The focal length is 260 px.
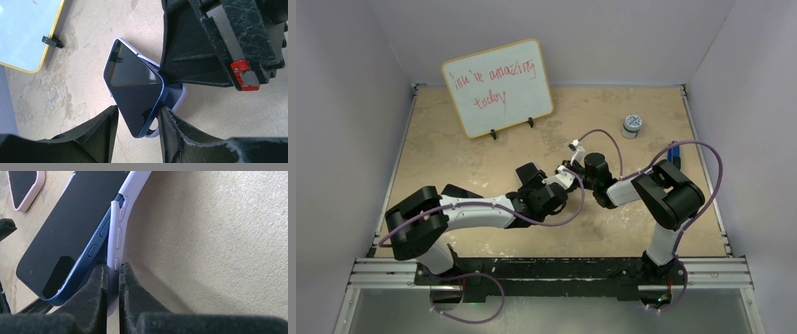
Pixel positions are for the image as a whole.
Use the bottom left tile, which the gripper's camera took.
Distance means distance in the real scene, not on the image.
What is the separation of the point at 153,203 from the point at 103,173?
0.146ft

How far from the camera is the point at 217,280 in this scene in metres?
0.153

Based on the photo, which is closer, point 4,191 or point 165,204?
point 165,204

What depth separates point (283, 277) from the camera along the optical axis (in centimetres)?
13.0

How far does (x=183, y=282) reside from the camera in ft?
0.550

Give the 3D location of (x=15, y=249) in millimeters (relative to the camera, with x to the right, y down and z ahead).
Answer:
(-182, -4, 359)

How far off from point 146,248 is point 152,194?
0.038 meters

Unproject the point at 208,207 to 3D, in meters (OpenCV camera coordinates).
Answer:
(0.037, -0.026, 0.157)

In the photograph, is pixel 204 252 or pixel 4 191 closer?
pixel 204 252

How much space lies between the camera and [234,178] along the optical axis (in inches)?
5.80

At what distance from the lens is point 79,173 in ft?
0.594

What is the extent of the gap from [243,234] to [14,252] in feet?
1.053

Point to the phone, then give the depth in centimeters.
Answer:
(85, 206), 15.3 centimeters

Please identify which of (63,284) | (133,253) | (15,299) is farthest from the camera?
(15,299)

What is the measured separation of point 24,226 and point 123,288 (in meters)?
0.287

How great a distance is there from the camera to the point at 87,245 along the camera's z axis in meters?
0.133

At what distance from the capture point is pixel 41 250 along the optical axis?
0.536 ft

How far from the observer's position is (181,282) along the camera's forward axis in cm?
16.9
